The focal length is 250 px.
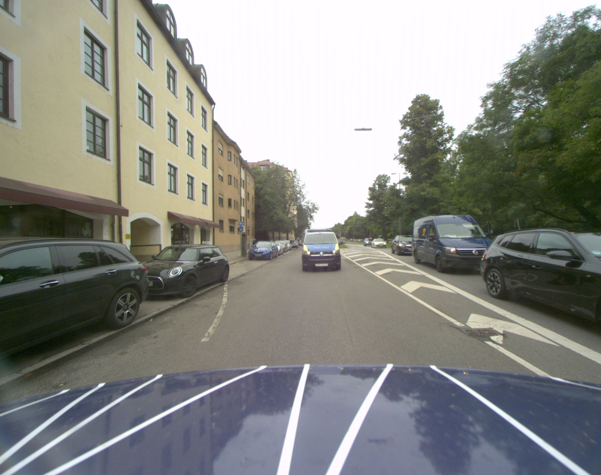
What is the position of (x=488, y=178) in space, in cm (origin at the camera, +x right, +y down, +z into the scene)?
(1245, -387, 1592)

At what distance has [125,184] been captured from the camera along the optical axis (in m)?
12.4

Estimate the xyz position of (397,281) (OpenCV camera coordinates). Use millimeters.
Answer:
(3640, 1630, 9069)

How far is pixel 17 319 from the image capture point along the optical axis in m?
3.03

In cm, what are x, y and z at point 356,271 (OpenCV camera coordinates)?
(276, 167, 1194)

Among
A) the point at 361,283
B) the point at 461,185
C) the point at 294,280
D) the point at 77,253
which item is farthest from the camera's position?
the point at 461,185

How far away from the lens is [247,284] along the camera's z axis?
959 cm

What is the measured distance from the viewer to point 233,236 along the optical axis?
101ft

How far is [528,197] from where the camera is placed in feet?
54.1

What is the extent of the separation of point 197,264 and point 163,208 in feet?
32.9

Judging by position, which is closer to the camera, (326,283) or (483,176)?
(326,283)

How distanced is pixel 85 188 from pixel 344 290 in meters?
11.0

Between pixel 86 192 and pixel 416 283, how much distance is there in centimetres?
1330

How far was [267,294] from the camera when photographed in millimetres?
7579

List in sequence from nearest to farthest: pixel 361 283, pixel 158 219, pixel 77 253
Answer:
1. pixel 77 253
2. pixel 361 283
3. pixel 158 219

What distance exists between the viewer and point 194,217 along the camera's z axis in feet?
66.0

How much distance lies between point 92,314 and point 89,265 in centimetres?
85

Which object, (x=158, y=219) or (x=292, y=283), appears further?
(x=158, y=219)

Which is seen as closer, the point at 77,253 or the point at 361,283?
the point at 77,253

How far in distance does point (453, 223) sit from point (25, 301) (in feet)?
42.0

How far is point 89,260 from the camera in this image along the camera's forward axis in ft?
13.9

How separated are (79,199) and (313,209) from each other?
44.8 meters

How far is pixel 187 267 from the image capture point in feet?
23.8
